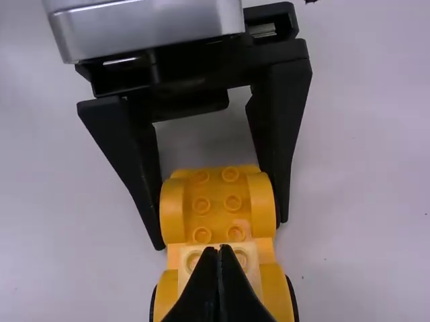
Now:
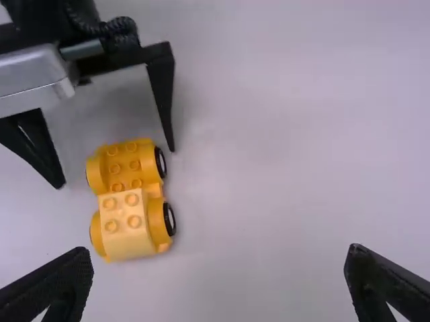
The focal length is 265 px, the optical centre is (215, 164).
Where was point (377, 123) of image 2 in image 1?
out of view
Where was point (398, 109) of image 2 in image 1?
out of view
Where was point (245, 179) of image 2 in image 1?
[394, 247]
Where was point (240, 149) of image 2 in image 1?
[379, 200]
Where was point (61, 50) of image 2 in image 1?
moved
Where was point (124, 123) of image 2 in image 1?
[206, 145]
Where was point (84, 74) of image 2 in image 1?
moved
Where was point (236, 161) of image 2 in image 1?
[375, 216]
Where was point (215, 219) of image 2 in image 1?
[350, 311]
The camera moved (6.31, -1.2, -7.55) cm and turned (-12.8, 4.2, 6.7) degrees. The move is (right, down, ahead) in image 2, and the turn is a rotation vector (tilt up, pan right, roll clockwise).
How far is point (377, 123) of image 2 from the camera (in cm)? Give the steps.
Same point in image 1: out of view, so can't triangulate
Depth by eye ≈ 23.8 cm
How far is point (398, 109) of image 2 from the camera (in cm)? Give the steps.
Same point in image 1: out of view, so can't triangulate
Depth by eye ≈ 24.1 cm
